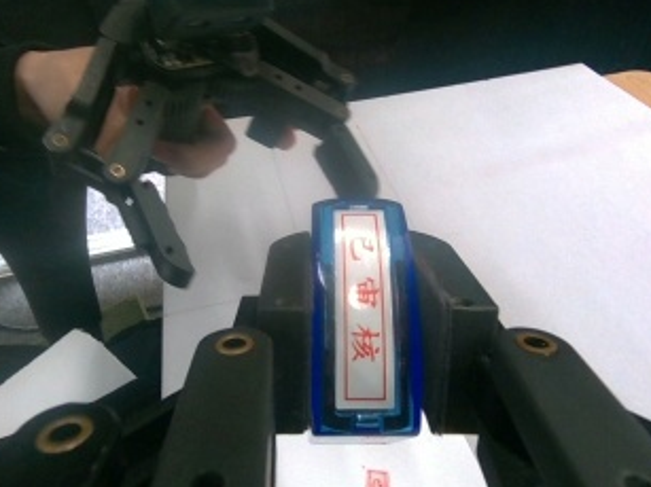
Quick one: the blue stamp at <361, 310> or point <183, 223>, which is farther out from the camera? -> Point <183, 223>
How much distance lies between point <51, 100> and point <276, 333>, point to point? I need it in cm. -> 22.3 centimeters
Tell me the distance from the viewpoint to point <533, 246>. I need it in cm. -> 35.2 centimeters
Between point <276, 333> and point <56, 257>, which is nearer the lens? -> Point <276, 333>
